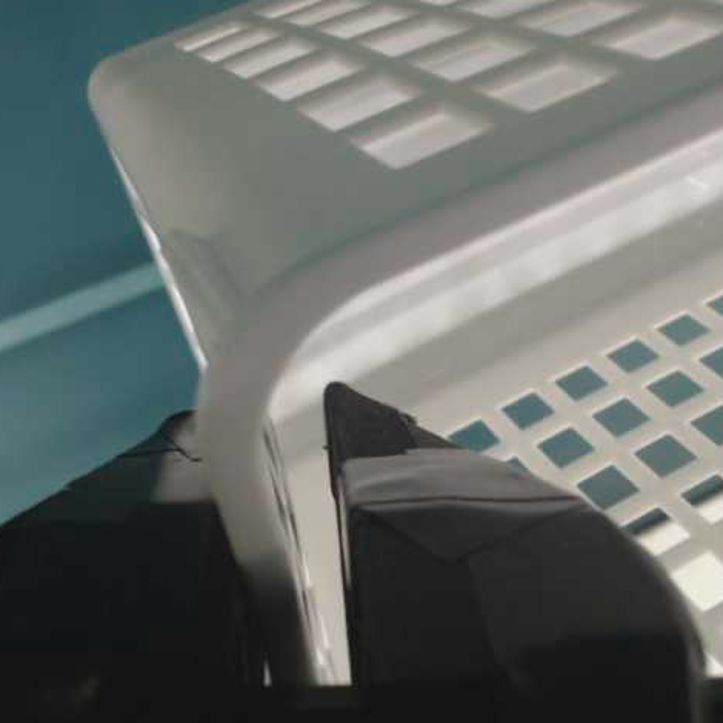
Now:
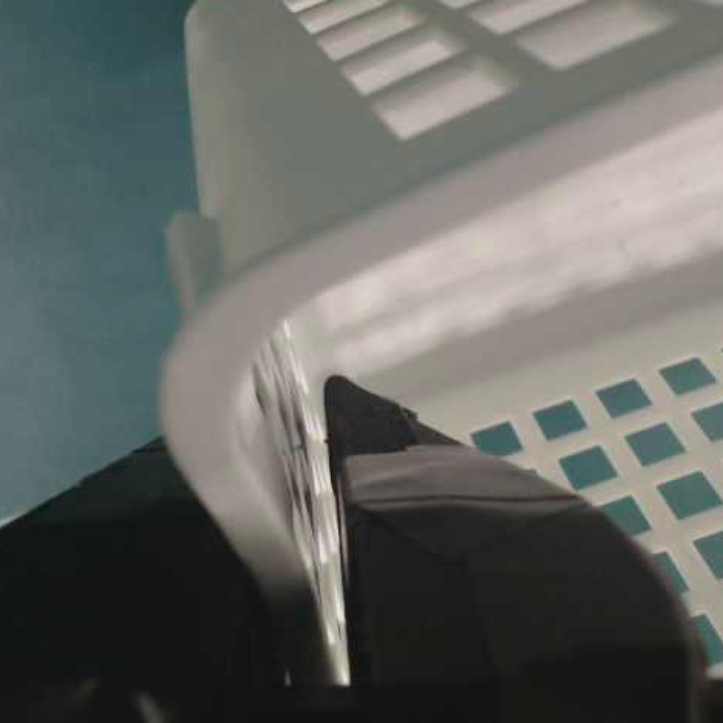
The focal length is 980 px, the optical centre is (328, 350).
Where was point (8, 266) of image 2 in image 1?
out of view
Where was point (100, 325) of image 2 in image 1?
out of view
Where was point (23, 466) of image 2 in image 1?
out of view
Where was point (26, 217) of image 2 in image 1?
out of view
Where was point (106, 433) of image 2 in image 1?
out of view
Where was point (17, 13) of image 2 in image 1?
out of view
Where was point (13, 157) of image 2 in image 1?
out of view
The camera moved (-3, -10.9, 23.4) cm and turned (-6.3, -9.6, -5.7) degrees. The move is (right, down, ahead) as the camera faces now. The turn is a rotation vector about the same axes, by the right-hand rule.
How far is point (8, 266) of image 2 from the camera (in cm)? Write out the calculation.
Same point in image 1: out of view, so can't triangulate
Depth ≈ 22.1 cm
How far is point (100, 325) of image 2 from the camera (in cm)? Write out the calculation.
Same point in image 1: out of view, so can't triangulate
Depth ≈ 23.0 cm
